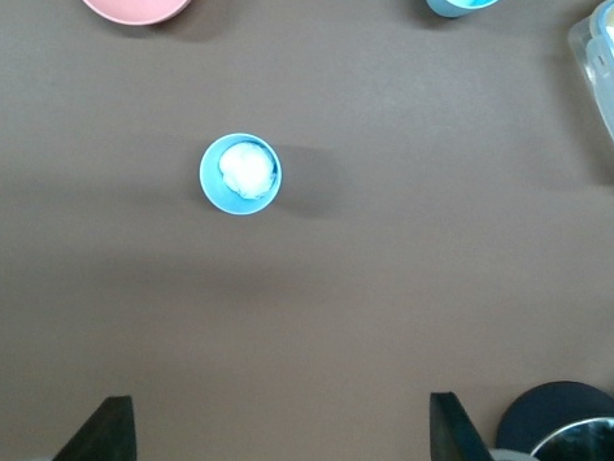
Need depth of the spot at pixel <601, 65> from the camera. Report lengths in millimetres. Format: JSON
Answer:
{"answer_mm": 460}
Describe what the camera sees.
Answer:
The camera looks down on a plain grey-brown surface with a small blue cup holding something white. Parts of a pink dish, another blue cup and a clear container show along the top and right edges. Two dark gripper fingers reach in from the bottom, with a dark round object and a shiny, glass-like rim in the lower right corner.
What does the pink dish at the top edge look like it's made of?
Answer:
It looks like it's made of plastic.
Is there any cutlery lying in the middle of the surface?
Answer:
No, there isn't any.
